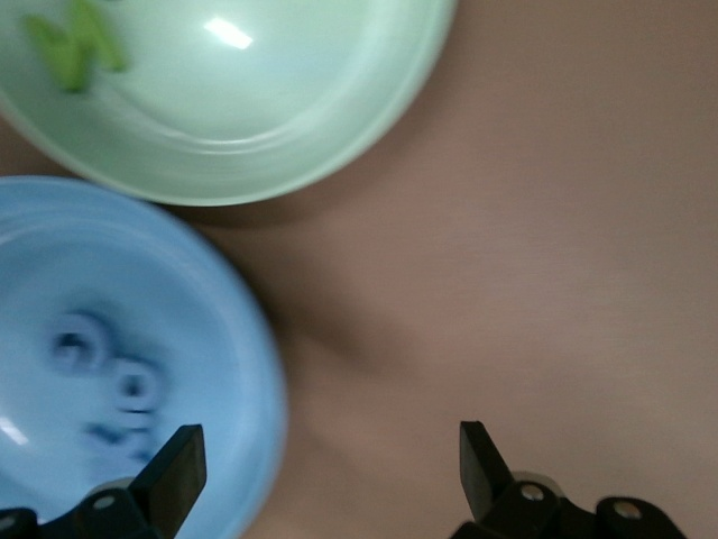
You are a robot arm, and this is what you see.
Q: gripper needs to avoid the pale green plate located at x=242, y=100 — move left or right?
A. left
B. right
A: B. right
Q: Please say whether the blue plate located at x=95, y=261 appears left or right of the pale green plate located at x=242, y=100 in the photo.
A. left
B. right
A: A. left
Q: Should the gripper go up or down in the frame to retreat from the pale green plate located at x=242, y=100?
A. up
B. down
A: B. down
Q: in the picture, is the pale green plate located at x=242, y=100 down or up relative to the blue plate located at x=95, y=261?
A. down
B. up
A: B. up
Q: Is a 2 cm forward movement of the gripper going to undershoot the blue plate located at x=95, y=261 with the fingertips?
A. Yes
B. No
A: A. Yes
